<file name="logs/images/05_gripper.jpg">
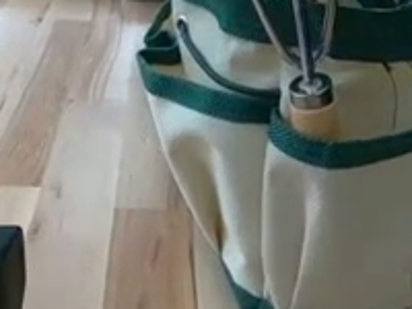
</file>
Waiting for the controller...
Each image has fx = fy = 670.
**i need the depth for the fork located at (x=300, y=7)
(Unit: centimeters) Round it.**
23 cm

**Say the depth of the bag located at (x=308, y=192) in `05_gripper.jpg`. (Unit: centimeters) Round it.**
26 cm

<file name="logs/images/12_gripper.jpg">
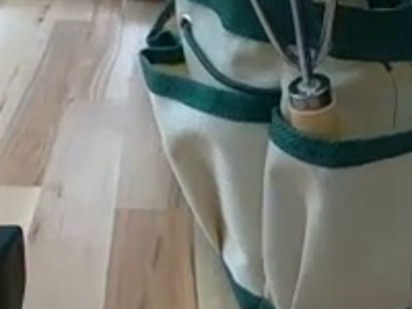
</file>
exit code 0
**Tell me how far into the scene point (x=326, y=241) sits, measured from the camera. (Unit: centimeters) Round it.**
27 cm

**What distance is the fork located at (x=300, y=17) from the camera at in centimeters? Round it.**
23 cm

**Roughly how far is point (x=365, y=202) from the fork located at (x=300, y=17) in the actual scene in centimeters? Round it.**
8 cm

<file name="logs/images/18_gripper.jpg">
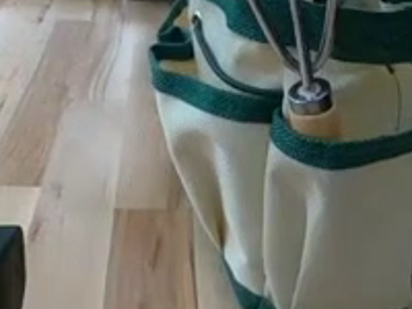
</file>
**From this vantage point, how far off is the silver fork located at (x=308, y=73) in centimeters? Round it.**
24 cm

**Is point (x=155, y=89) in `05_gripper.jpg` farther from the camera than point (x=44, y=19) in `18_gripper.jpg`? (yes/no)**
No

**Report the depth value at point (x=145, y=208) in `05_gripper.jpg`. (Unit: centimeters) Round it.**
40 cm

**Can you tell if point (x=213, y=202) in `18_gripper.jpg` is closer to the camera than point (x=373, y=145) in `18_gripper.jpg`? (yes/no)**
No

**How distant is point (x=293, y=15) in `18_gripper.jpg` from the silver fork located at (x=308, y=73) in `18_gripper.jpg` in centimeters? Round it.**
2 cm

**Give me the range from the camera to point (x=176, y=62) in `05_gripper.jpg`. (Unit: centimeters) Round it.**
31 cm

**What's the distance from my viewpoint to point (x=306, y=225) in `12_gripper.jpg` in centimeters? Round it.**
27 cm

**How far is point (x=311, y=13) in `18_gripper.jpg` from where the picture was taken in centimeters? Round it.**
23 cm

